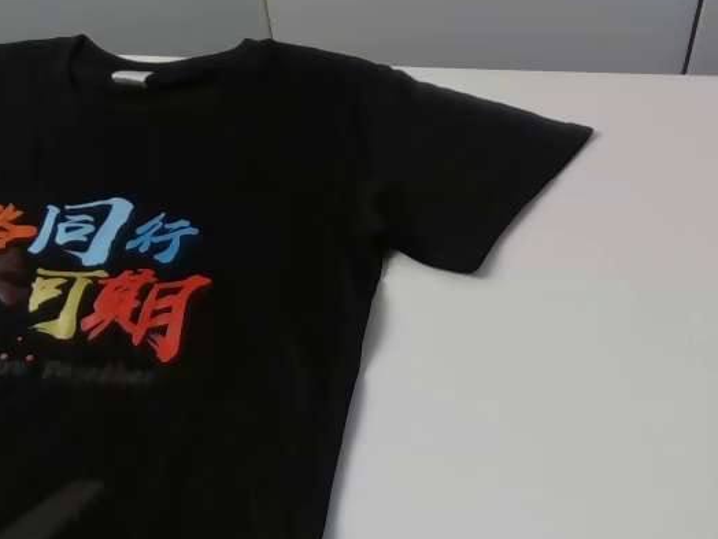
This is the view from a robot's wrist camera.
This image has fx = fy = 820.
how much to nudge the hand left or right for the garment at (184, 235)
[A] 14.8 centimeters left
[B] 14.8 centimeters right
[A] 14.8 centimeters left
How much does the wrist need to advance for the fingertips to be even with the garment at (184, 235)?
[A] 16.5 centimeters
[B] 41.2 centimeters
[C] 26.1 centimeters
[B] 41.2 centimeters
